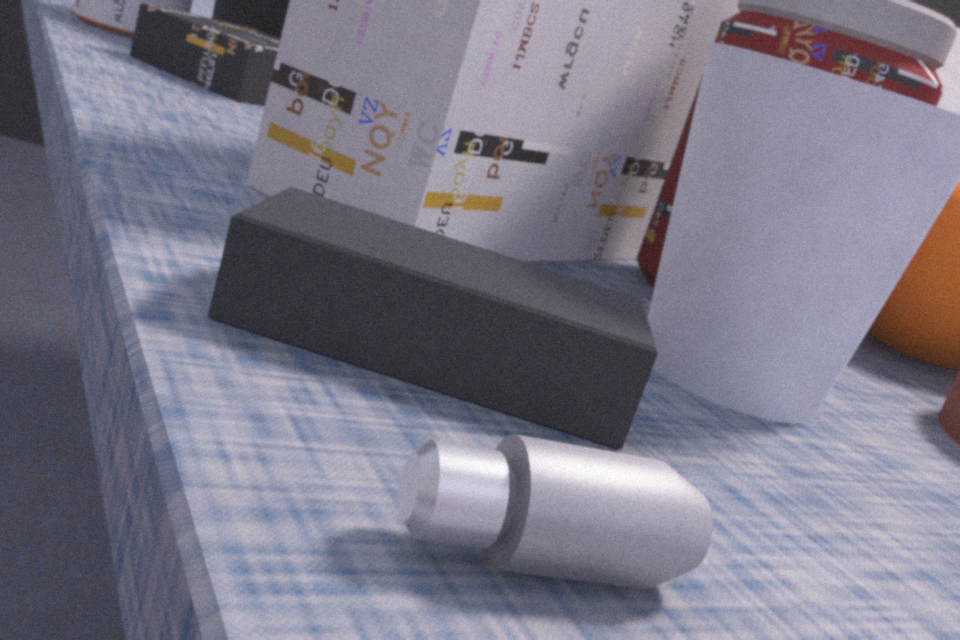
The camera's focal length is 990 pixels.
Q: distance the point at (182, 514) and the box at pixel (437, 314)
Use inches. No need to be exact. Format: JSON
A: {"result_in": 3}
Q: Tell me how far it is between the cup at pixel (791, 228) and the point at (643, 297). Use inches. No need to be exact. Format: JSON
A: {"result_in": 4}
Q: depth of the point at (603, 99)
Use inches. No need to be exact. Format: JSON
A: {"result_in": 13}
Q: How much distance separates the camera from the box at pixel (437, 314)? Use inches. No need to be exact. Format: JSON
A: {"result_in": 8}
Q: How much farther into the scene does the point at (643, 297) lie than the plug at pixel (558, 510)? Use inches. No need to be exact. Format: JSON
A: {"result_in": 8}
